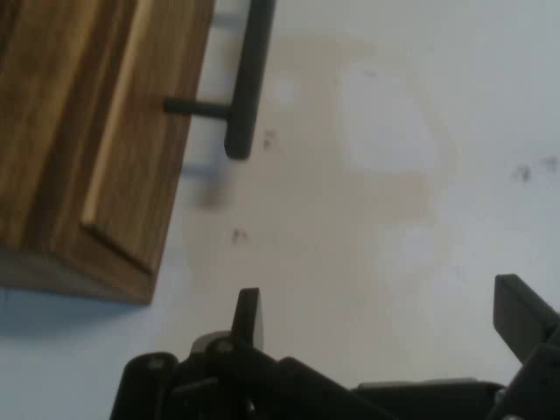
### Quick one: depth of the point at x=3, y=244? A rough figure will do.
21 cm

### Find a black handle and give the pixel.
x=248, y=79

